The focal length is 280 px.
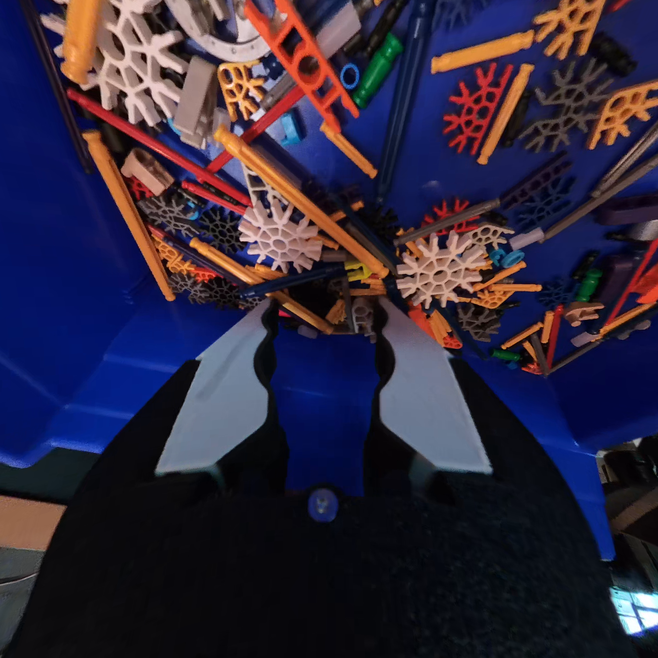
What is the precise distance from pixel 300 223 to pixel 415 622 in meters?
0.117

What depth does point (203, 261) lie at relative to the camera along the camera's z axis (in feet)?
0.464

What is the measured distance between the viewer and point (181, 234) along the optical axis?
0.449ft

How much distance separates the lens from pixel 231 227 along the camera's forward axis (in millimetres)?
128

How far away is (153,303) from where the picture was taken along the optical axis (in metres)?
0.160

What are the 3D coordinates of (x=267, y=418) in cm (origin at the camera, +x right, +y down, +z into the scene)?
(-1.6, 2.3, 7.2)

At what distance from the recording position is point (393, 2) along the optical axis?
0.236 ft

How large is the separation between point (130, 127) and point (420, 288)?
0.418 feet

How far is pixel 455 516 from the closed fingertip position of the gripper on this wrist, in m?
0.115

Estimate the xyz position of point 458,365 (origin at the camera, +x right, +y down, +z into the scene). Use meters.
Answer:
(0.042, 0.012, 0.089)

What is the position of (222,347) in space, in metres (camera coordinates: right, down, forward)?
(-0.038, 0.006, 0.098)

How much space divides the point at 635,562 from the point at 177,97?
3.247 metres

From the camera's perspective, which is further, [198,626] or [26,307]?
[26,307]

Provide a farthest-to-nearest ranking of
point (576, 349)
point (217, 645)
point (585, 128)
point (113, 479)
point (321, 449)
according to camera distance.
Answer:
point (576, 349), point (321, 449), point (585, 128), point (113, 479), point (217, 645)

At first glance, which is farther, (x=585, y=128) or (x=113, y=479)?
(x=585, y=128)

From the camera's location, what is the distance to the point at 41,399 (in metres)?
0.113

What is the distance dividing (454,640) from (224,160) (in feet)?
0.455

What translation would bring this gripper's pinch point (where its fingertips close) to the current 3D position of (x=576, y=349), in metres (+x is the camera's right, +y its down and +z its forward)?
(0.150, 0.028, 0.016)

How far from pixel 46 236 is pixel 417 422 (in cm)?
13.8

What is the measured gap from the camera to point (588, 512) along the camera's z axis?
146 millimetres

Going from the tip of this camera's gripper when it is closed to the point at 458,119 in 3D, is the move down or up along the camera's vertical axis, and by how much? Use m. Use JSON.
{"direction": "up", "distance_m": 0.052}

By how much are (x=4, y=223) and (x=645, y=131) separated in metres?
0.204

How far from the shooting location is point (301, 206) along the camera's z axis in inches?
4.17

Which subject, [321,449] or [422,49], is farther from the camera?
[321,449]

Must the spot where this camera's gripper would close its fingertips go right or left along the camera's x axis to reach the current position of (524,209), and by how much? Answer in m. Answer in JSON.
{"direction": "right", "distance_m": 0.077}

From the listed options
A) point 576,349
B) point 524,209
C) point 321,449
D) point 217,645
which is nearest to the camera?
point 217,645

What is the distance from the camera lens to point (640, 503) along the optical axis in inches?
5.51
